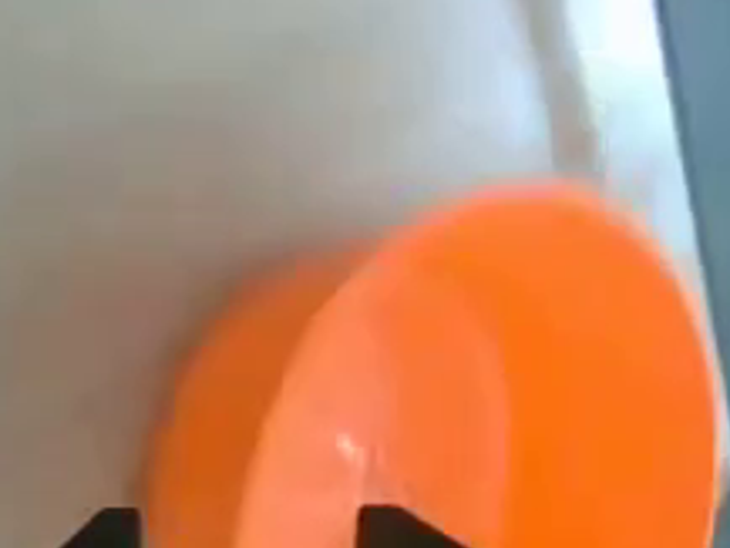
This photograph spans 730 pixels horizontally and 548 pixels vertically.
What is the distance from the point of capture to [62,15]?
22.2 cm

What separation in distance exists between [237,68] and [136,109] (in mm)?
28

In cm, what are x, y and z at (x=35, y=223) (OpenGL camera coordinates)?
(-6.9, 1.1, -22.3)

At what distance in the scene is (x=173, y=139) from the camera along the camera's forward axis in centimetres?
24.2

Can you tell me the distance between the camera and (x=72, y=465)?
0.227 m

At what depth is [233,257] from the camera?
254mm

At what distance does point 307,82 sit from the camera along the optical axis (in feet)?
0.867

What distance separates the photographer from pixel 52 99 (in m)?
0.223

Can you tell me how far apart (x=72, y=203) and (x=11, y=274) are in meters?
0.020

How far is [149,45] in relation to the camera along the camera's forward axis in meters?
0.236

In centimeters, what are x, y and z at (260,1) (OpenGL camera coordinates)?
(-2.5, 6.1, -25.4)

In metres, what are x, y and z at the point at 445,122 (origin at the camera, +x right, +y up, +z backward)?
(0.019, 0.038, -0.293)

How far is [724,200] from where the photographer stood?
1923mm

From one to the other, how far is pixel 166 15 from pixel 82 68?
0.91 inches

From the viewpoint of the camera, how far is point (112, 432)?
233 mm
